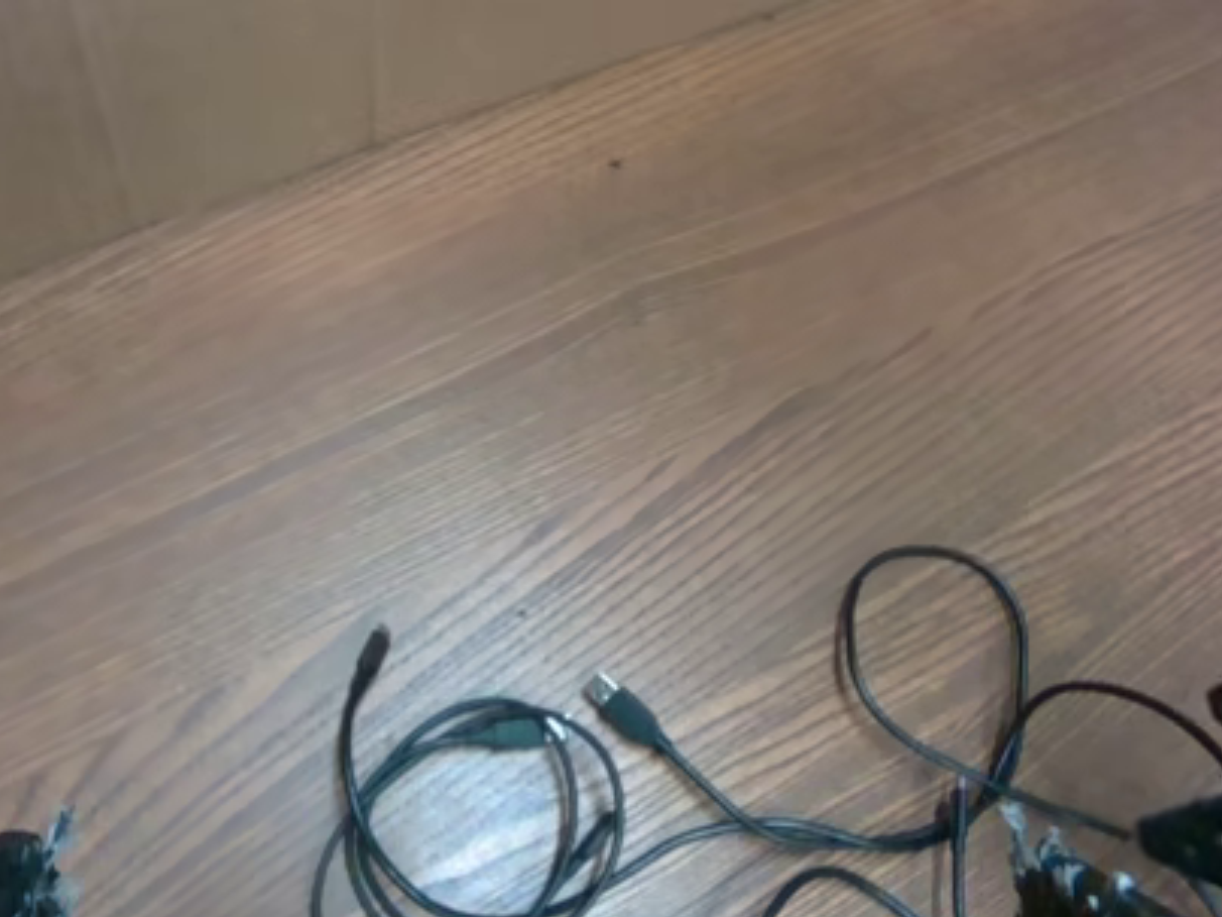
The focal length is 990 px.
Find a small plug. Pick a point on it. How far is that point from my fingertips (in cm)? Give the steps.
Where the fingertips would meet: at (537, 894), depth ≈ 9.5 cm
Small plug: at (621, 709), depth ≈ 47.1 cm
Ahead = object depth − fingertip depth = 47.1 − 9.5 = 37.6 cm
Right of the fingertips ≈ 3.6 cm
Down from the fingertips ≈ 4.4 cm
Distance = √(ahead² + right² + down²) = √(37.6² + 3.6² + 4.4²) = 38.0 cm
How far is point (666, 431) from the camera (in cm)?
53.7
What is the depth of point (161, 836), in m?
0.42
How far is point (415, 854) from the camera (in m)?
0.44
